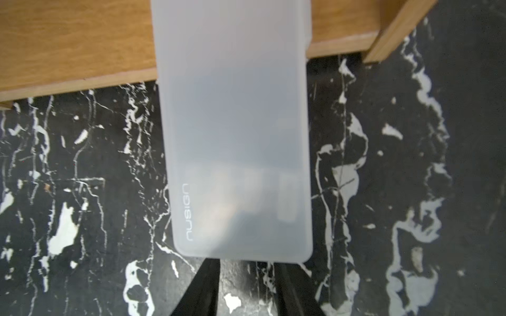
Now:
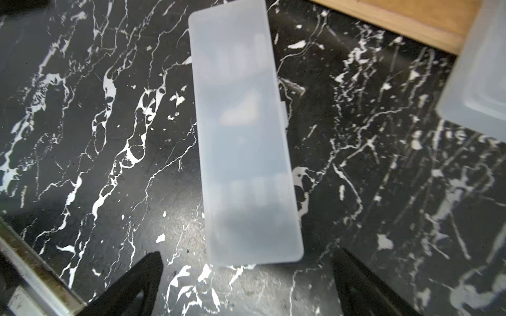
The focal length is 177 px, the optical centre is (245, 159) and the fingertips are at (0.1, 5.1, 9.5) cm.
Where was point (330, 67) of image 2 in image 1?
[115, 143]
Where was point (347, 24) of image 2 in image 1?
[113, 91]
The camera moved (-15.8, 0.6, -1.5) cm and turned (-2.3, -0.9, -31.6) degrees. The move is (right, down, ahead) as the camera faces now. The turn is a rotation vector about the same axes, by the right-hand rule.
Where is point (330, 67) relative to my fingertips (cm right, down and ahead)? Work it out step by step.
Match in image 1: (115, 143)
Lens distortion: small
With the camera's turn undone = (115, 143) rotated by (2.3, 0.9, 31.6) degrees = (147, 71)
Parallax in x = 147 − 330 = -183 px
Pixels from centre = 147 − 245 = -98 px
Depth = (focal length × move right − pixels from centre × move ahead) ÷ parallax = (177 × (-15.8) − (-98) × (-1.5)) ÷ (-183) = (-2796.6 − 147) ÷ (-183) = -2943.6 ÷ (-183) = 16.1 cm
Right of the camera ≈ 7.7 cm
Down from the camera ≈ -7.9 cm
From the fingertips = (right, down, depth) − fingertips = (7.7, -7.9, 16.1) − (0.1, 5.1, 9.5) = (7.6, -13.0, 6.6) cm
Between the fingers? no
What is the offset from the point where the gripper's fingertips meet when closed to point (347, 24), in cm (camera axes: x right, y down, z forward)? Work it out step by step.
Match in image 1: (113, 91)
Lens distortion: small
With the camera's turn undone = (113, 91) rotated by (2.3, 0.9, 31.6) degrees = (172, 24)
Parallax in x = 172 − 347 = -175 px
Pixels from centre = 172 − 245 = -73 px
Depth = (focal length × move right − pixels from centre × move ahead) ÷ parallax = (177 × (-15.8) − (-73) × (-1.5)) ÷ (-175) = (-2796.6 − 109.5) ÷ (-175) = -2906.1 ÷ (-175) = 16.6 cm
Right of the camera ≈ 9.6 cm
Down from the camera ≈ -11.8 cm
From the fingertips = (right, down, depth) − fingertips = (9.6, -11.8, 16.6) − (0.1, 5.1, 9.5) = (9.5, -16.9, 7.1) cm
Between the fingers? no
